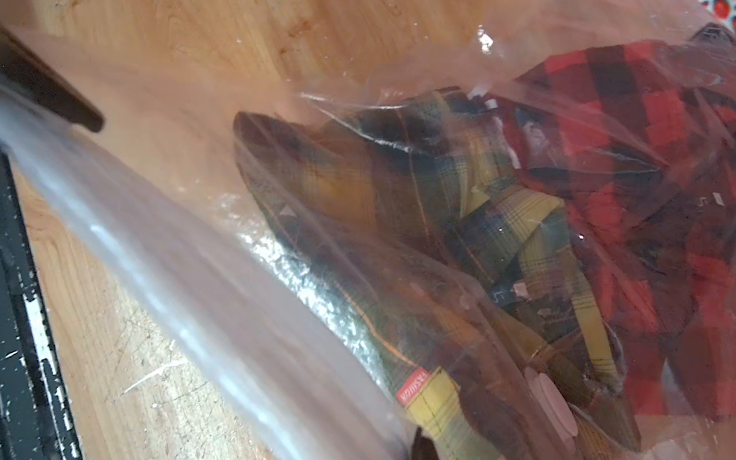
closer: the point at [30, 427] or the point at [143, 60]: the point at [30, 427]
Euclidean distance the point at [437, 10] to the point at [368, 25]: 0.077 metres
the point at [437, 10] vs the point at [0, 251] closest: the point at [0, 251]
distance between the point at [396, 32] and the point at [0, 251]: 0.403 metres
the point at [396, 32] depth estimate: 0.421 metres
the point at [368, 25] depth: 0.425 metres
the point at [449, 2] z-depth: 0.430 metres
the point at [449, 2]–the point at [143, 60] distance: 0.317 metres
